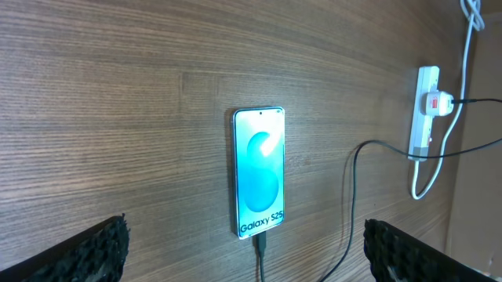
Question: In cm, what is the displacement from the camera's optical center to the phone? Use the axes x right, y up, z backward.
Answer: (0.9, 2.1, -27.8)

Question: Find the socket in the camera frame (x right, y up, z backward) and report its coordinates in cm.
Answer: (36.8, 0.4, -54.8)

